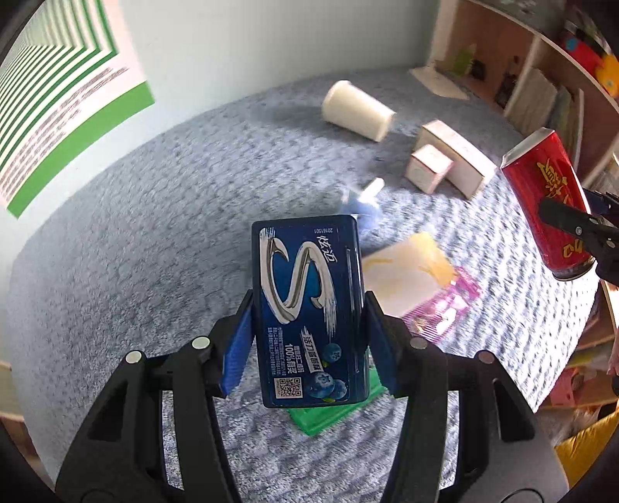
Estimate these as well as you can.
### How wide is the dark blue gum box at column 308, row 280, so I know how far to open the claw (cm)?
Approximately 5 cm.

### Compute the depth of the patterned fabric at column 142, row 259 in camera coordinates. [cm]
About 24 cm from the camera.

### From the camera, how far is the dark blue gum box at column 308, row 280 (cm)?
Roughly 10 cm from the viewpoint.

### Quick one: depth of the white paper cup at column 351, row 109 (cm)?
I'd estimate 28 cm.

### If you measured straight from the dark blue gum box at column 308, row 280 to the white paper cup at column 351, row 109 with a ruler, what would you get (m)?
About 0.27 m, straight-line.

